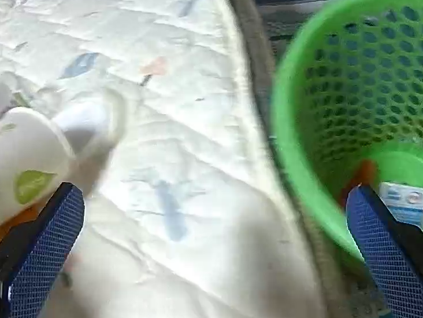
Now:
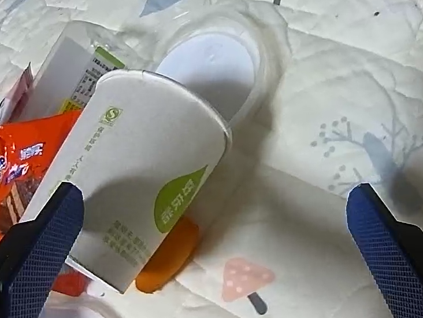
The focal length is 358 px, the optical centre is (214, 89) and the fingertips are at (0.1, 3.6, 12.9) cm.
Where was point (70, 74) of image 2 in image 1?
out of view
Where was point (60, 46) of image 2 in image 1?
out of view
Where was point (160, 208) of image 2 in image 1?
[19, 185]
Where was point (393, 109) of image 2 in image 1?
[187, 166]
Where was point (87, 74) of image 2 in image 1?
[6, 108]
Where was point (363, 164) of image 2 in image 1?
[153, 199]
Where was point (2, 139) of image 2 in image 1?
out of view
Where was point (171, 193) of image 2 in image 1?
[27, 178]
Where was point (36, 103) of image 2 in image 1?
out of view
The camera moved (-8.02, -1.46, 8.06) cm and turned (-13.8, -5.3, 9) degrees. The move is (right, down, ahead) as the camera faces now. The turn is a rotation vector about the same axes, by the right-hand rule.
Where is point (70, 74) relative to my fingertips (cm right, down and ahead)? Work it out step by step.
In image 1: out of view, so can't triangulate
Depth by eye: about 21.8 cm
Right of the camera: about -9.3 cm
Down from the camera: about -0.9 cm
From the fingertips = (right, down, depth) - fingertips = (-9.3, -0.9, 21.8) - (0.1, 3.6, 12.9) = (-9.4, -4.5, 8.9) cm
Between the fingers? no
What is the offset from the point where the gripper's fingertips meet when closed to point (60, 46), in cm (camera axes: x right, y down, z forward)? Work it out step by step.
In image 1: out of view, so can't triangulate
Depth by eye: about 23.4 cm
Right of the camera: about -10.9 cm
Down from the camera: about -3.0 cm
From the fingertips = (right, down, depth) - fingertips = (-10.9, -3.0, 23.4) - (0.1, 3.6, 12.9) = (-11.0, -6.6, 10.5) cm
Between the fingers? no
